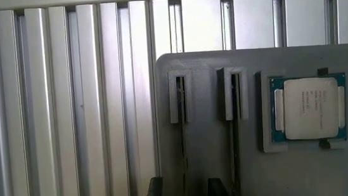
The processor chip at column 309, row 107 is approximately 0.038 m in width.
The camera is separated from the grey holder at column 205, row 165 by 0.186 m.
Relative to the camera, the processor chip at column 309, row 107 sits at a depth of 0.171 m.
